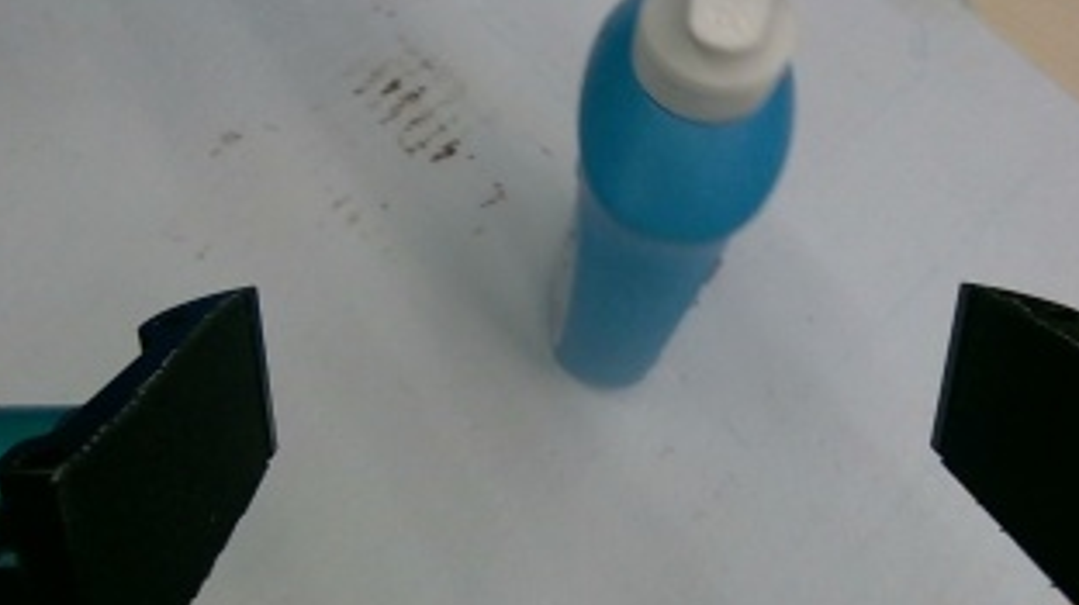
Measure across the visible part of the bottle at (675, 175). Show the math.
Actual size ≈ 4.5 cm
Endpoints: (580, 167), (773, 184)
Size in pixels = √((773 − 580)² + (184 − 167)²) = 194 px
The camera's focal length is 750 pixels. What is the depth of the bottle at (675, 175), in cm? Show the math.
Distance from the camera = focal length × actual size ÷ size in pixels = 750 × 4.5 ÷ 194 = 17.4 cm
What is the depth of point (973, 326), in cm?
9.1
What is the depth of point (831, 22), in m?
0.385
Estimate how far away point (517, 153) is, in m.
0.354
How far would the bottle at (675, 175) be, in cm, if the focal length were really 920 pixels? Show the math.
Distance from the camera = focal length × actual size ÷ size in pixels = 920 × 4.5 ÷ 194 = 21.3 cm
